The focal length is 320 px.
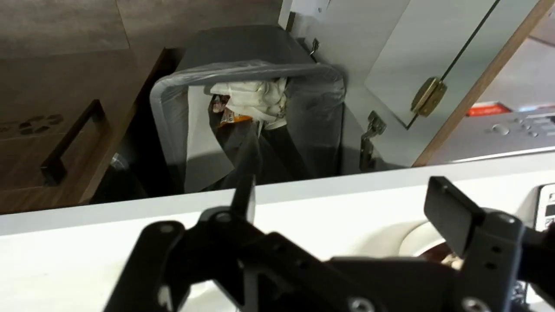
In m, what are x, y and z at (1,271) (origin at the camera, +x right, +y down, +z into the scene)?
(-0.351, 0.144, 0.402)

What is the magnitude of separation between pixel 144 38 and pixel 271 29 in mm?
421

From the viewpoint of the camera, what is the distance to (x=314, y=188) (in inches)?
16.24

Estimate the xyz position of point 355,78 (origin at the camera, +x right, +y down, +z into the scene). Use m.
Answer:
(0.153, -0.160, 0.647)

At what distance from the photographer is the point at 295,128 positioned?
2.625 feet

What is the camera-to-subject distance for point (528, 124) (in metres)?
0.53

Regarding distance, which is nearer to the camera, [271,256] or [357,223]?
[271,256]

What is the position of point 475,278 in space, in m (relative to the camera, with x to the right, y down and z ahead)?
(0.048, 0.030, 0.078)

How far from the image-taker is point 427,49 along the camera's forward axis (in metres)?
0.44

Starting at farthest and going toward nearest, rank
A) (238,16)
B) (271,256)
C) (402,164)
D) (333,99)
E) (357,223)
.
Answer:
(238,16)
(333,99)
(402,164)
(357,223)
(271,256)

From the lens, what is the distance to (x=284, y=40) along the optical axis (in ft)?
3.03

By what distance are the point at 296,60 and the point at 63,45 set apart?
2.625ft

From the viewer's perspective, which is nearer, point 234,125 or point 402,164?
point 402,164

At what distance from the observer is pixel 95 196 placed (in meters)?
0.47

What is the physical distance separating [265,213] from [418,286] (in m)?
0.32

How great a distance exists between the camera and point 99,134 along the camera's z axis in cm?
56.9

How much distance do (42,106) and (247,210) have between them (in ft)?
2.52

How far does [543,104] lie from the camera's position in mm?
591

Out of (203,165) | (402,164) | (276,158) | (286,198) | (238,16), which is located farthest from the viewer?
(238,16)

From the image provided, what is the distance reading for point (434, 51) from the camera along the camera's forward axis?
427 millimetres

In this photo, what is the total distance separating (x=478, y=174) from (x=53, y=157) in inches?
22.80

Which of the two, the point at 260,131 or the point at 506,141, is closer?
the point at 506,141

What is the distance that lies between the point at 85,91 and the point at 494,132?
84.9 centimetres
